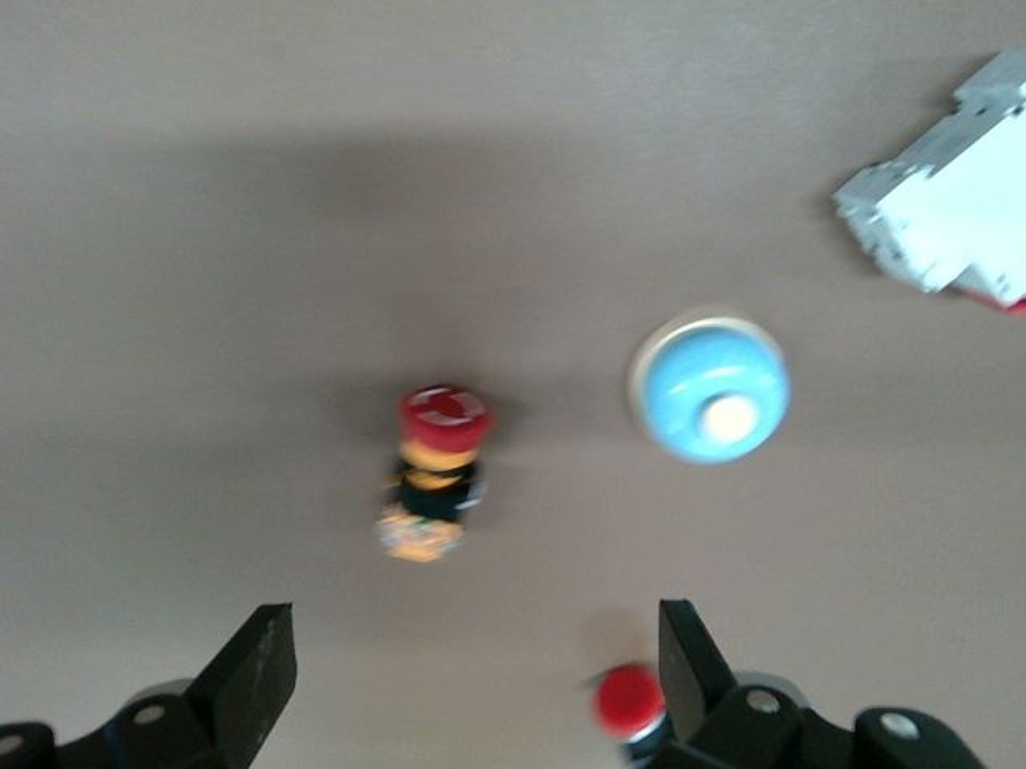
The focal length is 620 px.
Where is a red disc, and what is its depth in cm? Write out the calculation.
Location: (629, 704)
Endpoints: (612, 671), (642, 730)
Size in pixels = √((642 - 612)² + (730 - 671)²) = 66 px
True size ≈ 3.3 cm
Depth = focal length × true size / size in pixels = 620 × 3.3 / 66 = 31.0 cm
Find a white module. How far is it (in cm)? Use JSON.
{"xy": [938, 212], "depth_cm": 21.5}
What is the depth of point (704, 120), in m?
0.237
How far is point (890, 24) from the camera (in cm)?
22.3
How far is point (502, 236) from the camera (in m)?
0.257
